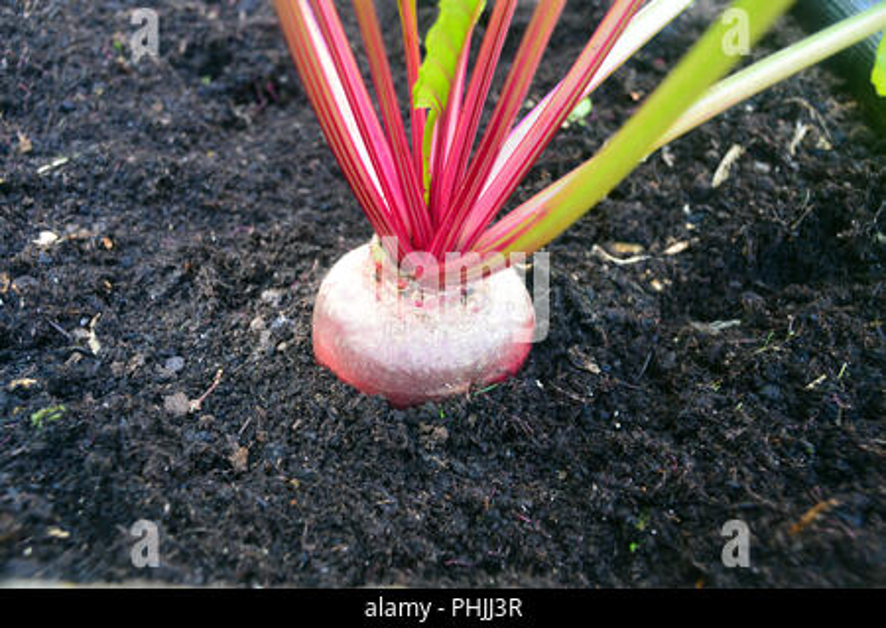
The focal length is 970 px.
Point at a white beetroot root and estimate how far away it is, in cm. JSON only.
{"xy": [420, 331], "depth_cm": 30.9}
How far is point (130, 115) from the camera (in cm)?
41.7
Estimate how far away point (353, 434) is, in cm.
30.7
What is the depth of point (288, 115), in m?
0.446
